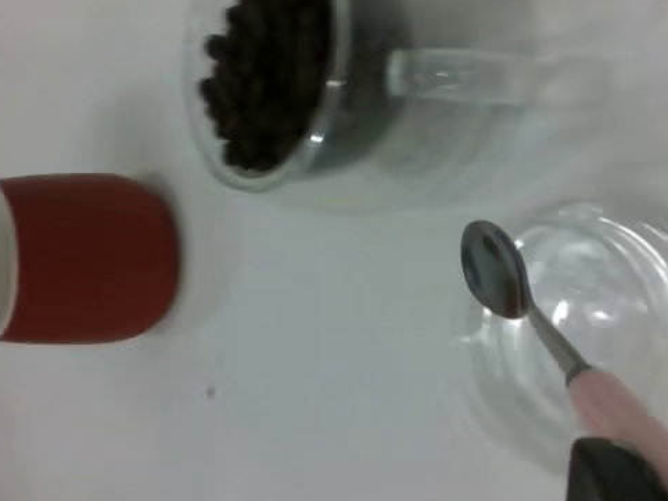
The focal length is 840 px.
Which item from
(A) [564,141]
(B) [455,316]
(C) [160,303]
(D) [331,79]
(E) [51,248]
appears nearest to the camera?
(D) [331,79]

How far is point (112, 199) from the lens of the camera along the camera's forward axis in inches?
17.23

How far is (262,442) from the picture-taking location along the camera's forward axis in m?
0.405

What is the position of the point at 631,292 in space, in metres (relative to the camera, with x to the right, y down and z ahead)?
(0.091, 0.013, 0.260)

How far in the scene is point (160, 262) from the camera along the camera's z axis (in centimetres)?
44.5

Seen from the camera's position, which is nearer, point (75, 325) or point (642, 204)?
point (642, 204)

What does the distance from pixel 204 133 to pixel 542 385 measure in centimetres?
14.9

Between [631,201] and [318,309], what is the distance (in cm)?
15.4

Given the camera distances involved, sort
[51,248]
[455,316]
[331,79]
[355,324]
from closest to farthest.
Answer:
[331,79]
[455,316]
[355,324]
[51,248]

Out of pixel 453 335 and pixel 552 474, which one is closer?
pixel 552 474

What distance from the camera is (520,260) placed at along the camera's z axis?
0.218m

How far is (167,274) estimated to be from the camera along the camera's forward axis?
1.478 ft

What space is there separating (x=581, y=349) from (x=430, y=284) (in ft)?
0.221

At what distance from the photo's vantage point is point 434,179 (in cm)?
32.0

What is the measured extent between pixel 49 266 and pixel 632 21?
0.914ft

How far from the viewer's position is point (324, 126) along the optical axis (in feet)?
0.843

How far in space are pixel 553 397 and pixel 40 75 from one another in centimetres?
45.6

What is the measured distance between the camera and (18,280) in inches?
15.57

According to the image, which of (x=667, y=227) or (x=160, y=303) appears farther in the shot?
(x=160, y=303)

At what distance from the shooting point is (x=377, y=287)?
1.126 feet

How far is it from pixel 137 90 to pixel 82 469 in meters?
0.255

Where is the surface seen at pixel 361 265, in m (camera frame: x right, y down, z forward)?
(0.011, 0.006, 0.351)

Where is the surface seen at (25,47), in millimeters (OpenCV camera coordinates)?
(-224, -148, 620)
